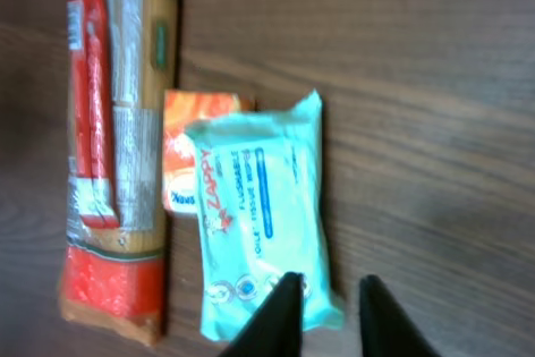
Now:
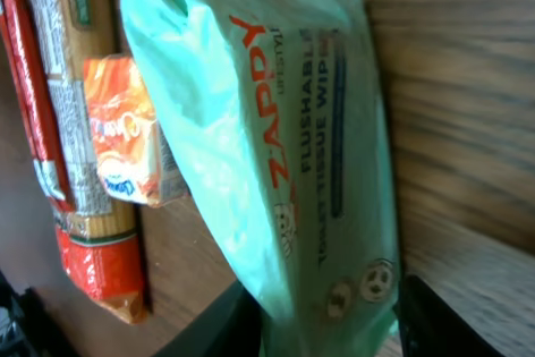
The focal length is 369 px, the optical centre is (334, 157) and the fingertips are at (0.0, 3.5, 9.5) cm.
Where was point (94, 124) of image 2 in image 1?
[174, 144]
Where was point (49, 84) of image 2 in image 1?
[114, 110]
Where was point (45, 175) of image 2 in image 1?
[98, 191]
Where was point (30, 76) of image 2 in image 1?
[99, 101]
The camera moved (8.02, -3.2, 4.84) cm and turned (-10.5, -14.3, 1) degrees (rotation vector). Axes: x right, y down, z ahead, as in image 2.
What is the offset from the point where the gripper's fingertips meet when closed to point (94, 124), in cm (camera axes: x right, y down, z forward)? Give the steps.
Same point in image 1: (174, 144)
Lens distortion: small
With the camera's turn undone = (174, 144) rotated by (10.5, 14.3, -1) degrees = (272, 80)
Parallax in x = 272 - 94 = 178 px
Pixels from centre = 272 - 334 = -62 px
Depth = (focal length * move right - pixels from centre * move ahead) / parallax = (369 * 8.02 - (-62) * 4.84) / 178 = (2959.38 - (-300.08)) / 178 = 3259.46 / 178 = 18.3 cm
Right of the camera = (x - centre x) * depth / focal length = (94 - 334) * 18.3 / 369 = -11.9 cm
Down from the camera = (y - centre y) * depth / focal length = (124 - 157) * 18.3 / 369 = -1.6 cm
From the fingertips = (right, down, depth) - fingertips = (-11.9, -1.6, 18.3) - (0.0, 3.5, 9.5) = (-11.9, -5.1, 8.8) cm
Is that point where the fingertips would close? no
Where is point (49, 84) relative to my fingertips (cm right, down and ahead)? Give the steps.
Same point in image 1: (114, 110)
Lens distortion: small
With the camera's turn undone = (114, 110) rotated by (10.5, 14.3, -1) degrees = (218, 50)
Parallax in x = 218 - 49 = 169 px
Pixels from centre = 218 - 334 = -116 px
Depth = (focal length * move right - pixels from centre * move ahead) / parallax = (369 * 8.02 - (-116) * 4.84) / 169 = (2959.38 - (-561.44)) / 169 = 3520.82 / 169 = 20.8 cm
Right of the camera ~ -16.3 cm
Down from the camera ~ -4.2 cm
From the fingertips = (right, down, depth) - fingertips = (-16.3, -4.2, 20.8) - (0.0, 3.5, 9.5) = (-16.3, -7.7, 11.3) cm
Is that point where the fingertips would close? no
